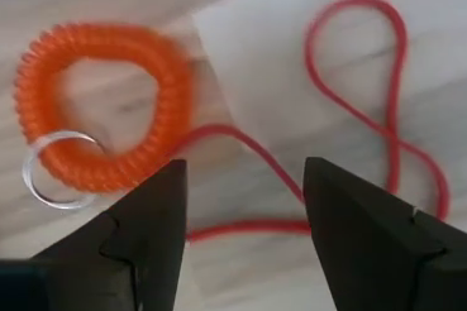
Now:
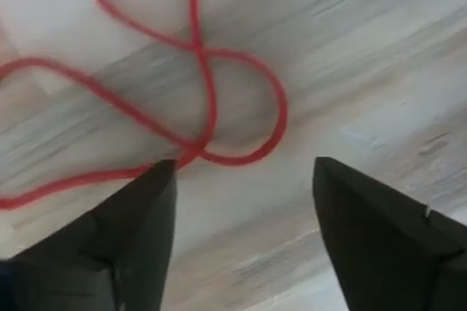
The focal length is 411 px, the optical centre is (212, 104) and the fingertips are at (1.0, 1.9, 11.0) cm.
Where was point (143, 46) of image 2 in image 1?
[339, 121]
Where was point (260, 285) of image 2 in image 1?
out of view
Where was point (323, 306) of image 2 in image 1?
out of view
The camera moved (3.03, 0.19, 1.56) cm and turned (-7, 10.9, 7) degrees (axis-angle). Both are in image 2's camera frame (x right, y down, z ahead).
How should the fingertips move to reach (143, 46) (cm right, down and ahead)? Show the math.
In image 1: (339, 121)
Lens distortion: small
Corrected for the turn = (339, 121) rotated by (7, -10.9, -7) degrees = (256, 61)
Parallax in x = 256 - 143 = 113 px
Pixels from centre = 256 - 212 = 44 px
Depth = (focal length · move right - pixels from centre · move ahead) / parallax = (411 · 3.03 - 44 · 1.56) / 113 = (1245.33 - 68.64) / 113 = 1176.69 / 113 = 10.4 cm
Right of the camera = (x - centre x) · depth / focal length = (143 - 212) · 10.4 / 411 = -1.7 cm
Down from the camera = (y - centre y) · depth / focal length = (46 - 104) · 10.4 / 411 = -1.5 cm
From the fingertips = (right, down, depth) - fingertips = (-1.7, -1.5, 10.4) - (1.0, 1.9, 11.0) = (-2.7, -3.4, -0.6) cm
Between the fingers? no
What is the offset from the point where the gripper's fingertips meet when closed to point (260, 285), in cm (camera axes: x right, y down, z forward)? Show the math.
In image 1: out of view, so can't triangulate
Depth ≈ 12.7 cm
Right of the camera = (x - centre x) · depth / focal length = (260 - 212) · 12.7 / 411 = 1.5 cm
Down from the camera = (y - centre y) · depth / focal length = (285 - 104) · 12.7 / 411 = 5.6 cm
From the fingertips = (right, down, depth) - fingertips = (1.5, 5.6, 12.7) - (1.0, 1.9, 11.0) = (0.5, 3.7, 1.7) cm
Between the fingers? no
